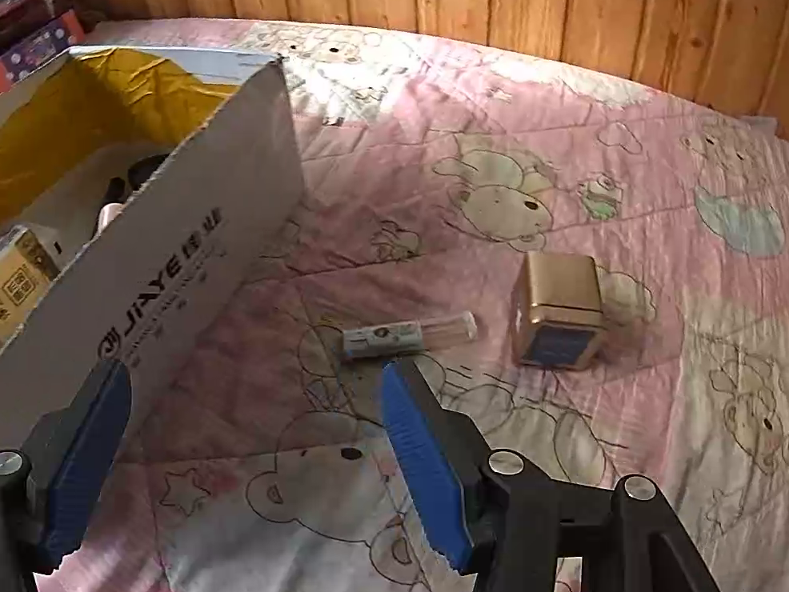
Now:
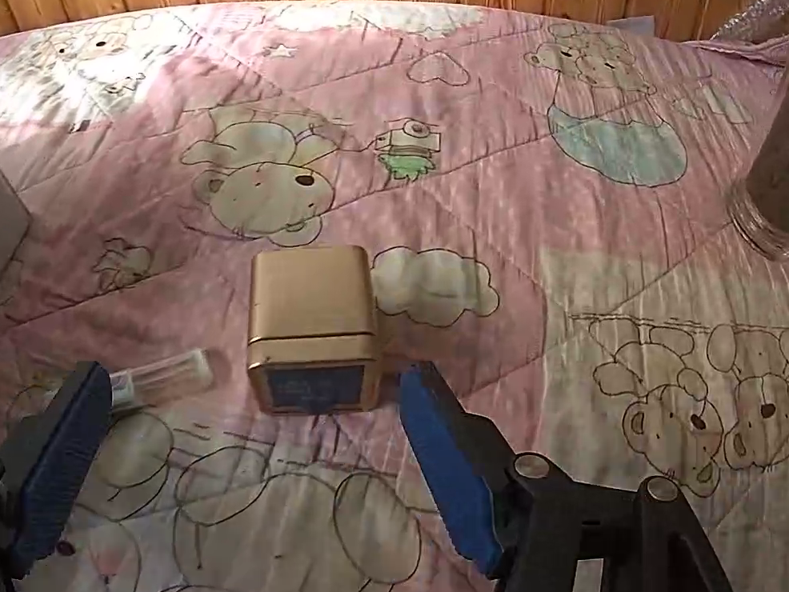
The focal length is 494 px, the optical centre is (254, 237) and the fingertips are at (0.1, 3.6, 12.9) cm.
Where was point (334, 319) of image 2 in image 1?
[583, 299]
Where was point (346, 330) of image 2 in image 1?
[590, 307]
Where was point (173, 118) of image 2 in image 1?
[420, 133]
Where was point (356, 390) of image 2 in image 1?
[578, 354]
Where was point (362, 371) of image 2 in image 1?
[591, 338]
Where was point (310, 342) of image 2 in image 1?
[570, 311]
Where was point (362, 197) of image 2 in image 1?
[572, 226]
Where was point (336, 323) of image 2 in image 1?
[585, 302]
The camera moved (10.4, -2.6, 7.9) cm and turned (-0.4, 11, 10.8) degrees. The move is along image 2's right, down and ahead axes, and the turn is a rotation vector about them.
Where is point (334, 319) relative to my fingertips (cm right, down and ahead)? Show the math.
Match in image 1: (583, 299)
Lens distortion: too large to triangulate
Depth ≈ 16.8 cm
Right of the camera = (x - centre x) · depth / focal length = (334 - 254) · 16.8 / 494 = 2.7 cm
Down from the camera = (y - centre y) · depth / focal length = (319 - 237) · 16.8 / 494 = 2.8 cm
From the fingertips = (right, down, depth) - fingertips = (2.7, 2.8, 16.8) - (0.1, 3.6, 12.9) = (2.6, -0.8, 3.9) cm
Would the fingertips close on that exact spot? no
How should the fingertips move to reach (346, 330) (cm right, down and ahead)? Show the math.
Match in image 1: (590, 307)
Lens distortion: too large to triangulate
Depth ≈ 16.4 cm
Right of the camera = (x - centre x) · depth / focal length = (346 - 254) · 16.4 / 494 = 3.1 cm
Down from the camera = (y - centre y) · depth / focal length = (330 - 237) · 16.4 / 494 = 3.1 cm
From the fingertips = (right, down, depth) - fingertips = (3.1, 3.1, 16.4) - (0.1, 3.6, 12.9) = (3.0, -0.5, 3.5) cm
Would the fingertips close on that exact spot? no
